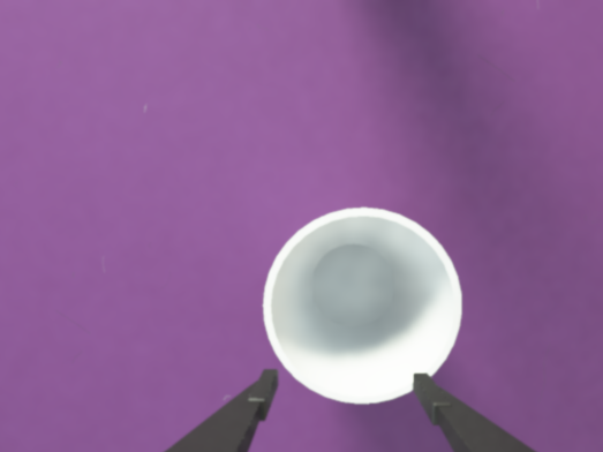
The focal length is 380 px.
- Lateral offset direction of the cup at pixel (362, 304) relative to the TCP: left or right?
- Right.
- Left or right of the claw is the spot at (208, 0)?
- Left.
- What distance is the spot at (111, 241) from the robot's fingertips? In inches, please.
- 7.4 in.
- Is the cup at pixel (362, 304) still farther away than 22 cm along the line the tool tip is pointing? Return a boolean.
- False
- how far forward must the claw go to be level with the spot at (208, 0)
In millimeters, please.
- 98 mm.
